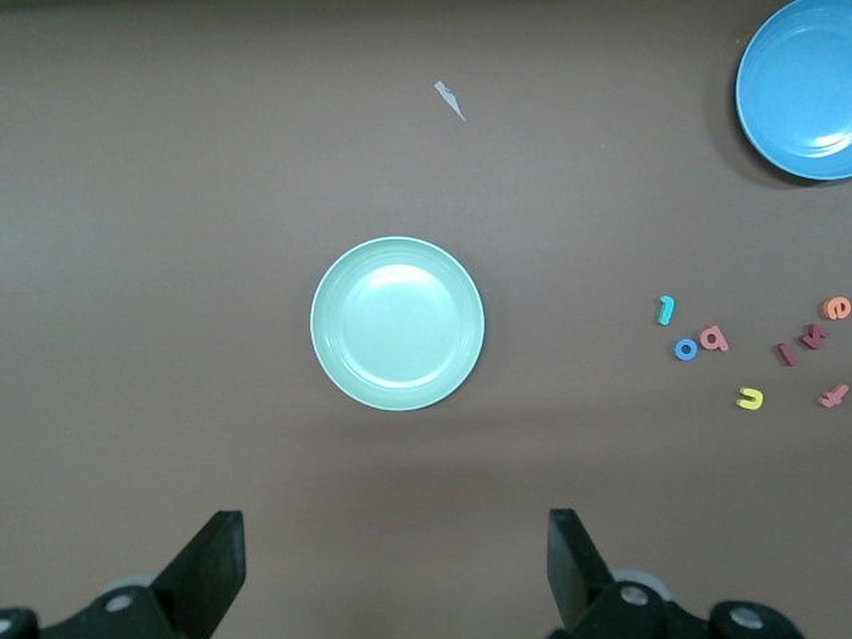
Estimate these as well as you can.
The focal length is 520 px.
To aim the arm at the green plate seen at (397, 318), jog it 0.029 m to the left and 0.031 m up.
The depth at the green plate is 0.604 m.
